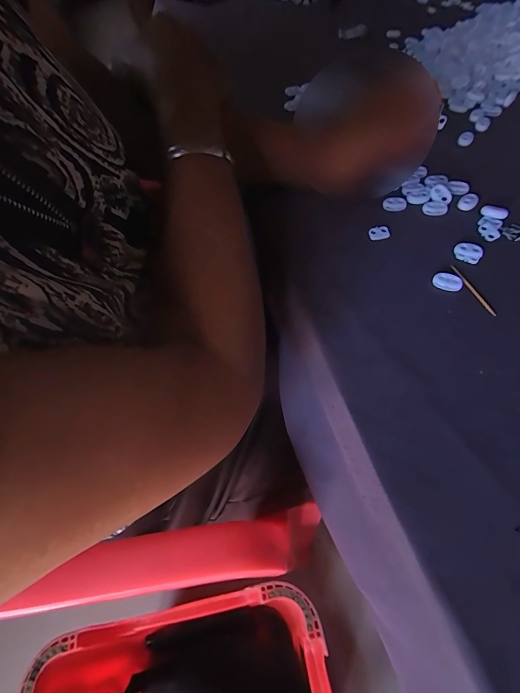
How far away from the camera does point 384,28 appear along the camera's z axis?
1.935ft

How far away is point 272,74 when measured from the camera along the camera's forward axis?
691 millimetres

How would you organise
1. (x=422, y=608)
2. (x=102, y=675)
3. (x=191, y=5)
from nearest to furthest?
(x=422, y=608), (x=102, y=675), (x=191, y=5)

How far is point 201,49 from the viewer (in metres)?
0.799

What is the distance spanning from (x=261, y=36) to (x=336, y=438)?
793mm

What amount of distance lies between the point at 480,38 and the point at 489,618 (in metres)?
0.708

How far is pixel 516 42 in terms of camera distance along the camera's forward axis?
47.5 cm

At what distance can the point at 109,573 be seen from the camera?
0.206 metres

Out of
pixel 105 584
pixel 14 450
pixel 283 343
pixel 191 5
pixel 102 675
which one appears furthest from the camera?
pixel 191 5

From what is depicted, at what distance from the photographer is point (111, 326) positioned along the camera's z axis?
0.559ft

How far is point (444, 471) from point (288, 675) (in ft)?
1.656

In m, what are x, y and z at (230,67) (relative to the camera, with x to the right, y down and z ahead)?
(-0.068, -0.644, 0.772)

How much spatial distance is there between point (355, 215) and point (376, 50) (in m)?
0.468

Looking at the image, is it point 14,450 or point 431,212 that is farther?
point 431,212

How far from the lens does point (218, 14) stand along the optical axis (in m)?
0.718

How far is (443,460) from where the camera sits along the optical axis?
20.9cm

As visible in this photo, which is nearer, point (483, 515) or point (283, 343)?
point (483, 515)

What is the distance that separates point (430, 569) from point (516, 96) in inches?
22.81

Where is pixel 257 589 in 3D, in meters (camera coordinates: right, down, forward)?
(-0.002, 0.282, 0.387)

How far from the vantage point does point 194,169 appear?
9.26 inches

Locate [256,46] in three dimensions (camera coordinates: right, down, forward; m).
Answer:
(-0.006, -0.606, 0.677)

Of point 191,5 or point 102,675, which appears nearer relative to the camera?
point 102,675

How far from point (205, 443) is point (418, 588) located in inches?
5.60
